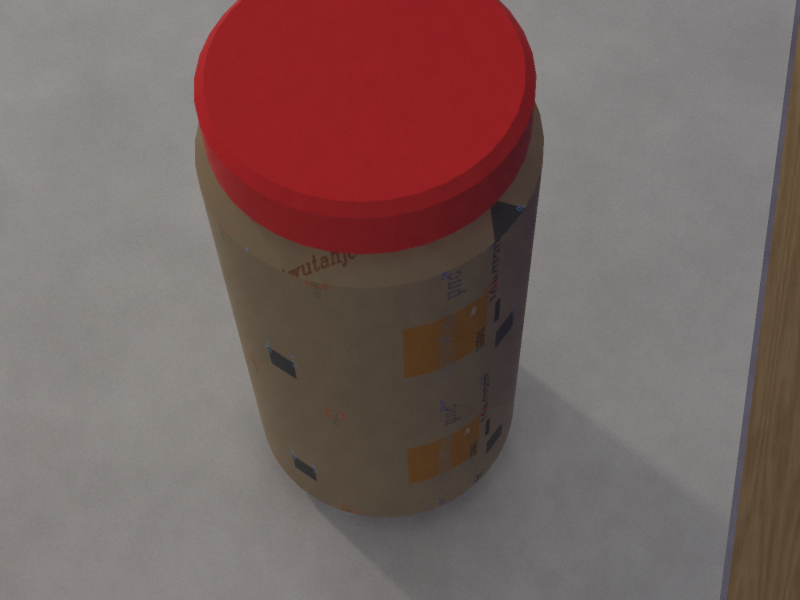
Operator: Find the distance between the jar seen at <374, 233> and the camera. Give it in m.
Robot: Approximately 0.222 meters
Operator: Find the distance between the spot at <52, 537> and the camera. Give it in m.
Robot: Approximately 0.333 meters
Operator: Find the distance between the spot at <346, 458> and the camera. Give it in m.
Robot: Approximately 0.298 meters
Operator: Find the distance between the spot at <400, 22> and the camera. Give it in m.
Robot: Approximately 0.237 meters
Operator: Find the distance between the spot at <662, 367> and the camera. Give it in m.
Robot: Approximately 0.353 meters
Operator: Find the distance between the spot at <230, 156> and the camera. Give it in m.
Robot: Approximately 0.223 meters
Operator: Which one's further back, the spot at <367, 468> or the spot at <384, 259>?
Robot: The spot at <367, 468>
